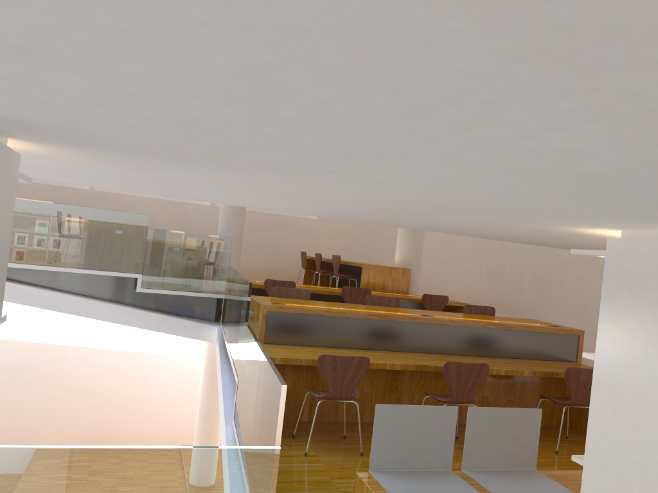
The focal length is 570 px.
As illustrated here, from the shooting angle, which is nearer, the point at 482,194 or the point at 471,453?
the point at 482,194

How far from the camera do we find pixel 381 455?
281 centimetres

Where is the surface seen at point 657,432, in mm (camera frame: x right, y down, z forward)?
(882, 502, 1532)

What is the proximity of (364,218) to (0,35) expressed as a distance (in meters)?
2.02

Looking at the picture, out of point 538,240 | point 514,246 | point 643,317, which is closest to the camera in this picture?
point 643,317

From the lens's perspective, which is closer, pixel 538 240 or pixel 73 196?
pixel 538 240

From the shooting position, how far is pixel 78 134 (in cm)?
109

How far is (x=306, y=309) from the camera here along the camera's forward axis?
467 centimetres

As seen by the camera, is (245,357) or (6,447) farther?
(245,357)

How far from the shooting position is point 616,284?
5.64 feet

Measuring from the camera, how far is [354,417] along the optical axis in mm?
4773

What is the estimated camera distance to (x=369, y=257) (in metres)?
12.1

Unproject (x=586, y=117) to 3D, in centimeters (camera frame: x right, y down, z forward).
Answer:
(27, -14, 60)

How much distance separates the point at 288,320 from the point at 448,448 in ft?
6.58

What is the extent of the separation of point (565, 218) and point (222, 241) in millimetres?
6307

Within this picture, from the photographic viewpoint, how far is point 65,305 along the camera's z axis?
684 centimetres

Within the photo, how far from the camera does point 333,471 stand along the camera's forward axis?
3636mm

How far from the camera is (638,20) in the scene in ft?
1.22

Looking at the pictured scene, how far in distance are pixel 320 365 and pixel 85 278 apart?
4.46 meters

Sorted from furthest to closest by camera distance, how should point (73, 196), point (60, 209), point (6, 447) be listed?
point (73, 196), point (60, 209), point (6, 447)

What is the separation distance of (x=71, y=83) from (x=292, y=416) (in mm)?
4215

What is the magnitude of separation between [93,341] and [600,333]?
1042 centimetres

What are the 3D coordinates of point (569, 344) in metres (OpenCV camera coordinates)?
(2.31, 0.94, 5.48)
